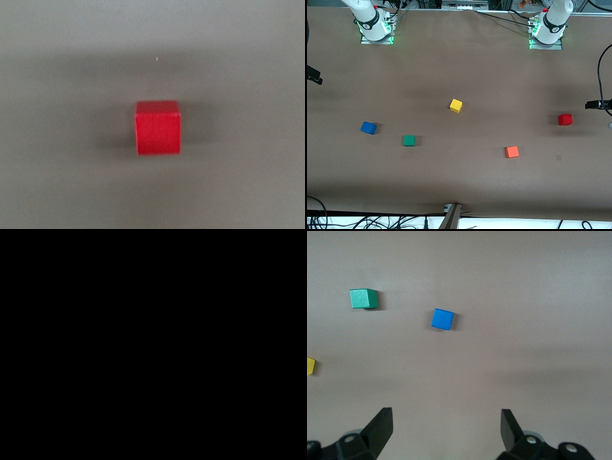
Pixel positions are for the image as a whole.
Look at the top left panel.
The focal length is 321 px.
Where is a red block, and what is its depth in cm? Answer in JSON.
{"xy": [158, 127], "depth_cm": 34.3}
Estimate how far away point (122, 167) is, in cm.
41.2
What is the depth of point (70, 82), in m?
0.368
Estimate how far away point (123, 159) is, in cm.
40.8
